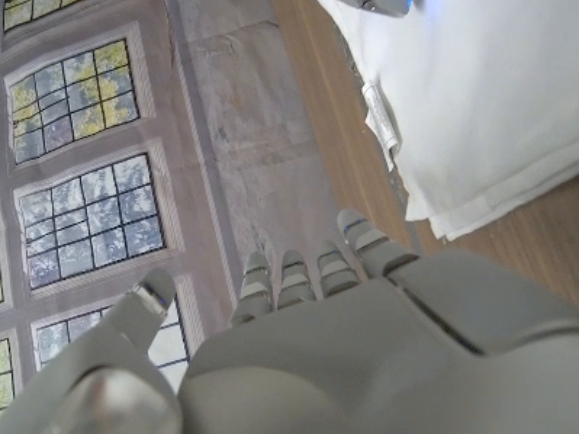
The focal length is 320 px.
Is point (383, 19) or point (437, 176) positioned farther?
point (383, 19)

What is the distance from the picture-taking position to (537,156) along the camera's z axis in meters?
0.13

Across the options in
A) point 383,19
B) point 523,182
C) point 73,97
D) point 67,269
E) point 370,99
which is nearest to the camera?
point 523,182

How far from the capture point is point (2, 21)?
637 mm

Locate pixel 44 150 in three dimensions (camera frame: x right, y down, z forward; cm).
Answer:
(-48.3, -12.1, 57.8)

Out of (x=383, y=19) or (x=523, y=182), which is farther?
(x=383, y=19)

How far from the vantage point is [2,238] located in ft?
1.84

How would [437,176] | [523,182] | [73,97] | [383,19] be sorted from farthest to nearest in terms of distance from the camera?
1. [73,97]
2. [383,19]
3. [437,176]
4. [523,182]

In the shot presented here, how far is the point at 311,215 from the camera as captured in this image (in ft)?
1.86

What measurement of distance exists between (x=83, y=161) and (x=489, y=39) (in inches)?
24.94

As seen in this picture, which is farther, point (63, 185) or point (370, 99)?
point (63, 185)

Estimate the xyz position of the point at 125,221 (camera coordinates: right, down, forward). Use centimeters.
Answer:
(-29.6, 0.7, 54.5)

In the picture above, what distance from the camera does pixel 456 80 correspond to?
17.3cm

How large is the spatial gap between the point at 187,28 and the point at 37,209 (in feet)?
1.42

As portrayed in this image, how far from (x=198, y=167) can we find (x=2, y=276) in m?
0.43

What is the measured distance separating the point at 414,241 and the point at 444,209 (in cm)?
9.9

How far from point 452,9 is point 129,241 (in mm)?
535

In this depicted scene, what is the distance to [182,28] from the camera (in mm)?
613

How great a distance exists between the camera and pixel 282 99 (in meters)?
0.60

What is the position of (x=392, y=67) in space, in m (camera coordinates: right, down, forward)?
(0.067, -0.092, 0.230)

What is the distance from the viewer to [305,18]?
429 millimetres

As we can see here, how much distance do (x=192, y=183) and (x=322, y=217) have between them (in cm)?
23.6

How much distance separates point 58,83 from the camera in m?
0.60
